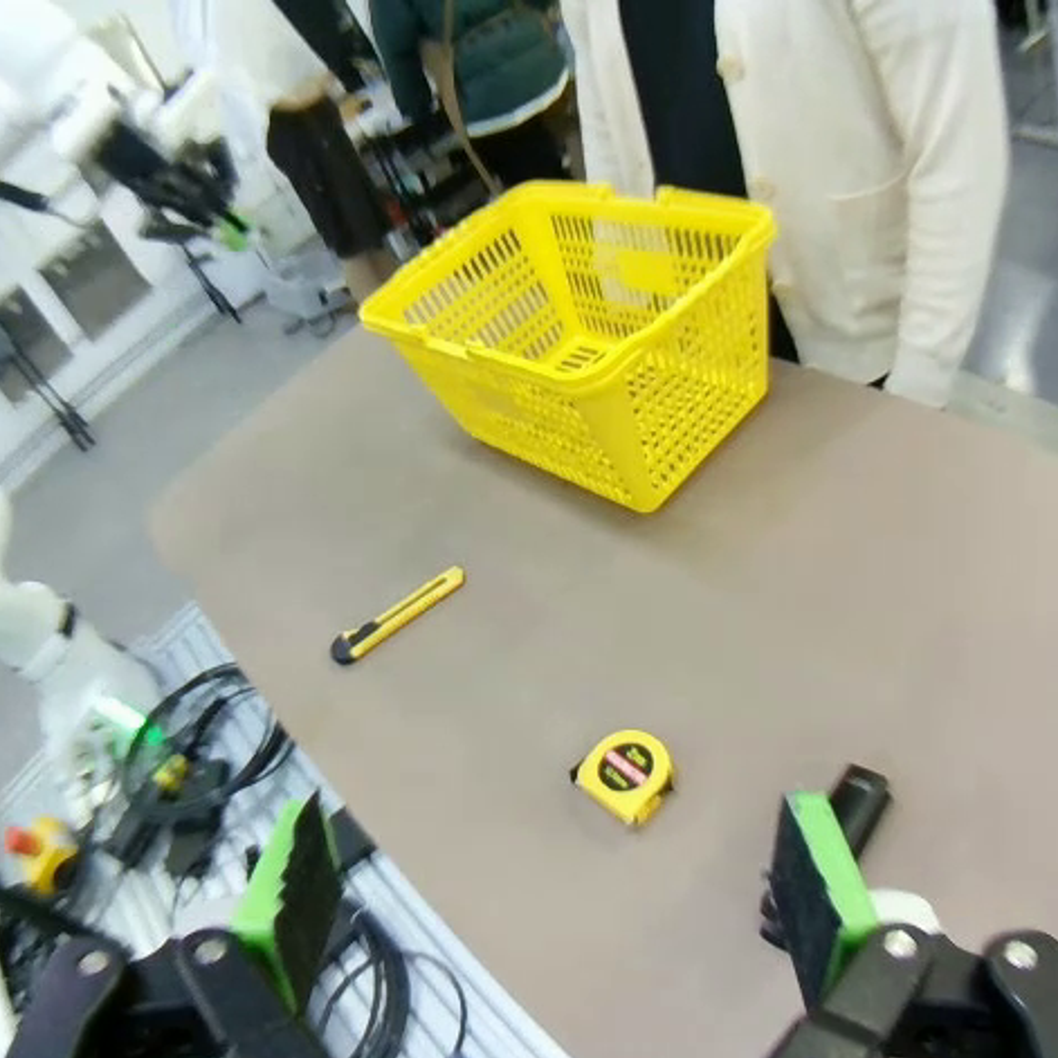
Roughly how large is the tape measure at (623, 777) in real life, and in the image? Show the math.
True size ≈ 5.8 cm
Edge pixels: (602, 805), (655, 739)
Size in pixels = √((655 − 602)² + (805 − 739)²) = 85 px
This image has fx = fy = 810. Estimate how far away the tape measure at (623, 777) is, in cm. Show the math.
Distance = focal length × true size / size in pixels = 810 × 5.8 / 85 = 55.3 cm
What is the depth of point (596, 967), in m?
0.473
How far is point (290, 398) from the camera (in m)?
1.130
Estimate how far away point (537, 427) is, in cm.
70.3
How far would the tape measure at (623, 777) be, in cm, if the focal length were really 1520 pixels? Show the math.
Distance = focal length × true size / size in pixels = 1520 × 5.8 / 85 = 103.7 cm
